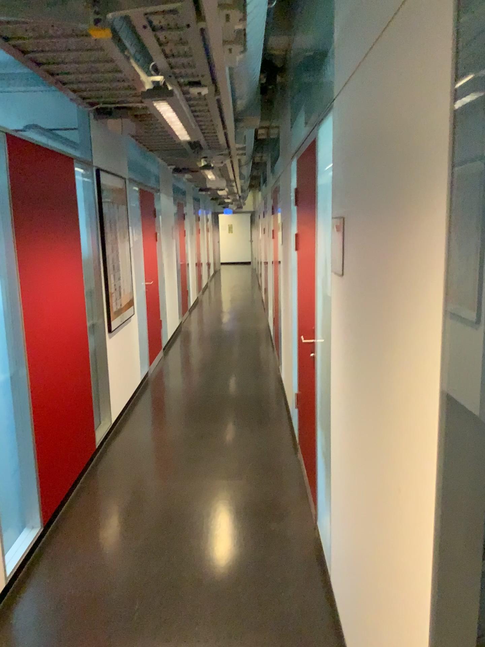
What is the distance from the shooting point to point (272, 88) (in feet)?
13.4

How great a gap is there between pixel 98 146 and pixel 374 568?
3711 millimetres

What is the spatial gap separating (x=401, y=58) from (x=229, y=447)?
3.32m

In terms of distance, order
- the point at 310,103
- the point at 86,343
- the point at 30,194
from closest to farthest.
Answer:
1. the point at 30,194
2. the point at 310,103
3. the point at 86,343

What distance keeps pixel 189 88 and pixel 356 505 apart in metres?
1.88

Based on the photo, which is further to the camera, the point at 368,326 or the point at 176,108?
the point at 176,108

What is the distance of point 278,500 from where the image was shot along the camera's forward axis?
3297 mm

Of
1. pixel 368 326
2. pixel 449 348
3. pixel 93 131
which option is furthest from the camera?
pixel 93 131

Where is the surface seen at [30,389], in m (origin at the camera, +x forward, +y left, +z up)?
(2.85, 1.12, -0.39)

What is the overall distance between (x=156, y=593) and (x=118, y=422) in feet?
7.39

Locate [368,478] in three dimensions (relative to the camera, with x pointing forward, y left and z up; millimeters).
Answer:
(1599, -380, -481)

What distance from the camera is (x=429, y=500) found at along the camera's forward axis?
3.35 ft

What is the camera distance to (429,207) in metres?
1.01

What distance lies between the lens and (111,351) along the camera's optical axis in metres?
4.50

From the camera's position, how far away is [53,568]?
2.67 meters

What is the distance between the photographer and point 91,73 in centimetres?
225

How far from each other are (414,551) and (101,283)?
355 cm

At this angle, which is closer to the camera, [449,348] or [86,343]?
[449,348]

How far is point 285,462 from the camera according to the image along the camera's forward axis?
3.82 m

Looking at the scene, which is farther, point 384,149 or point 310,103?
point 310,103

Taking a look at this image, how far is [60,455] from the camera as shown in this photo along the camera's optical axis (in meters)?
3.14

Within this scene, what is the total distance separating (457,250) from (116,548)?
2541mm

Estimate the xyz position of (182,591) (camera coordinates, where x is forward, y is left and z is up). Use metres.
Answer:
(2.49, 0.28, -1.28)
